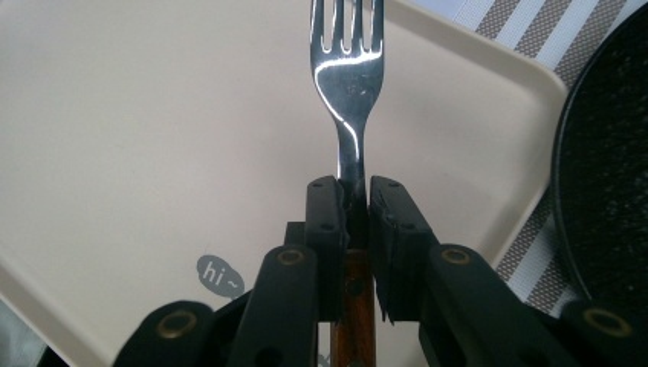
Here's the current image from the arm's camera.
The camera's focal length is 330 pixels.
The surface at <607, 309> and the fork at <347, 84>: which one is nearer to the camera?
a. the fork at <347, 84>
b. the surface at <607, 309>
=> b
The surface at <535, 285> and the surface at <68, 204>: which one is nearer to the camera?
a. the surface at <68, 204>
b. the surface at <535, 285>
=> b
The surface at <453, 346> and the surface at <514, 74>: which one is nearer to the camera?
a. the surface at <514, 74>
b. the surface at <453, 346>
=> b
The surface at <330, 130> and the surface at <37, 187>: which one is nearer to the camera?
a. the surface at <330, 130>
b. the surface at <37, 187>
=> a
